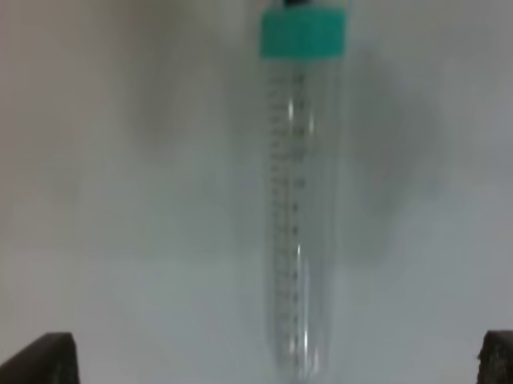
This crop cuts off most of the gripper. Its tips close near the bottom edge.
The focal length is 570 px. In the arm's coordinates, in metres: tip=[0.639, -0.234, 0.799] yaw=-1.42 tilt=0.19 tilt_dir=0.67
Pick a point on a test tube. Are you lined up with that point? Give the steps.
Test tube: pixel (300, 235)
Where the gripper would land: (278, 283)
Error right in the image ≈ 0.006 m
Error up in the image ≈ 0.015 m
Image right, in the arm's axes = (cos(yaw), sin(yaw)) = (cos(-1.42), sin(-1.42)) = (0.150, -0.989)
Image up, in the arm's axes = (-sin(yaw), cos(yaw)) = (0.989, 0.150)
Move = error right * image right + error up * image up = 0.006 * (0.150, -0.989) + 0.015 * (0.989, 0.150) = (0.016, -0.004) m
Target = tip + move = (0.639, -0.234) + (0.016, -0.004) = (0.655, -0.238) m
Distance to move = sqrt(0.016^2 + (-0.004)^2) = 0.016 m
Lined up (within 0.02 m)? 0.016 < 0.02, so yes
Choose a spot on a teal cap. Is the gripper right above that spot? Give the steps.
Teal cap: pixel (303, 33)
Where the gripper would land: (278, 283)
Error right in the image ≈ 0.005 m
Error up in the image ≈ 0.071 m
Image right, in the arm's axes = (cos(yaw), sin(yaw)) = (cos(-1.42), sin(-1.42)) = (0.150, -0.989)
Image up, in the arm's axes = (-sin(yaw), cos(yaw)) = (0.989, 0.150)
Move = error right * image right + error up * image up = 0.005 * (0.150, -0.989) + 0.071 * (0.989, 0.150) = (0.071, 0.006) m
Target = tip + move = (0.639, -0.234) + (0.071, 0.006) = (0.710, -0.228) m
Distance to move = sqrt(0.071^2 + 0.006^2) = 0.071 m
Lined up (within 0.02 m)? 0.071 >= 0.02, so no
